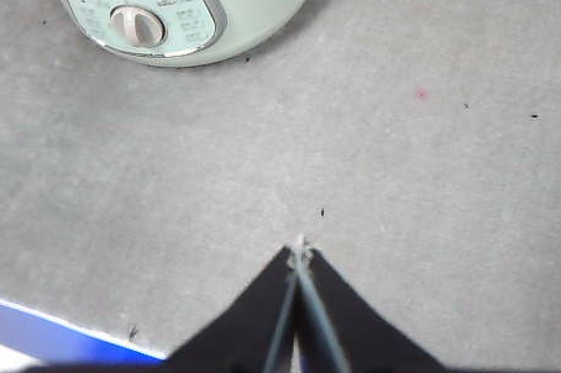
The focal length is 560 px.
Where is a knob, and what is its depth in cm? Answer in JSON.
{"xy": [136, 24], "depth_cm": 40.7}
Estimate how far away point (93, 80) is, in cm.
51.0
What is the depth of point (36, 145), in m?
0.48
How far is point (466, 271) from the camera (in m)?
0.39
